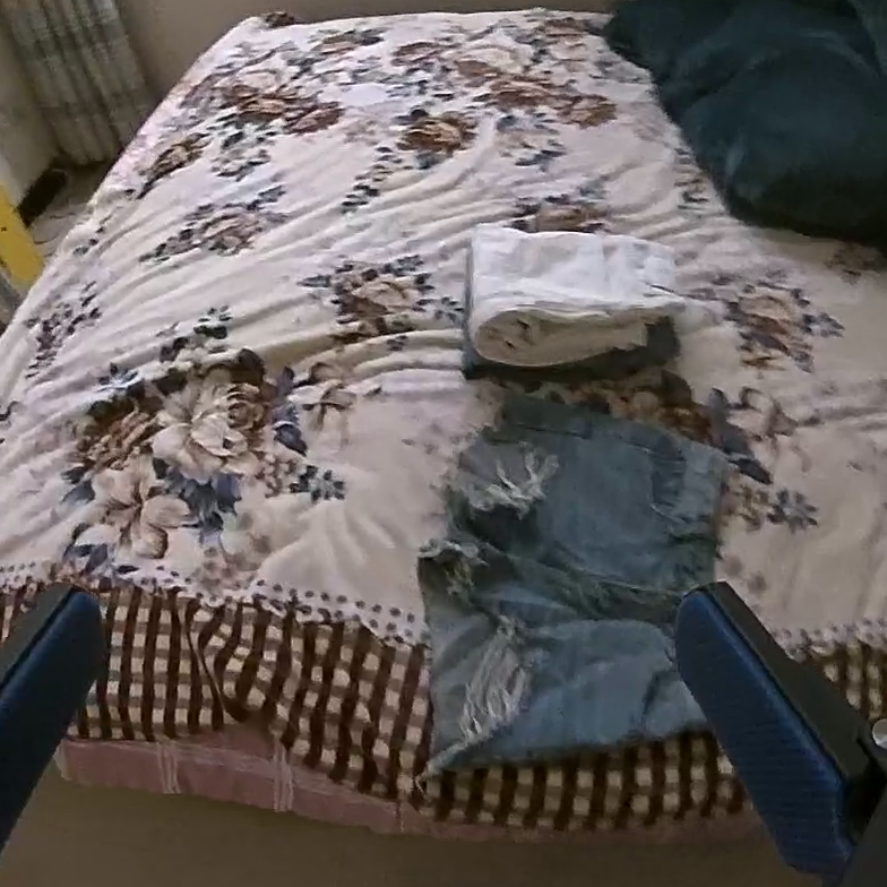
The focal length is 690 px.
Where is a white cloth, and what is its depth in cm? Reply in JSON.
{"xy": [549, 295], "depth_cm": 85.3}
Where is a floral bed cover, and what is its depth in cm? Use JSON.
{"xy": [222, 413], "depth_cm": 92.8}
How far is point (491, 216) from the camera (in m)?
1.131
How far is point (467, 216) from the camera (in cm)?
113.8
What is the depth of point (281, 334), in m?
1.003
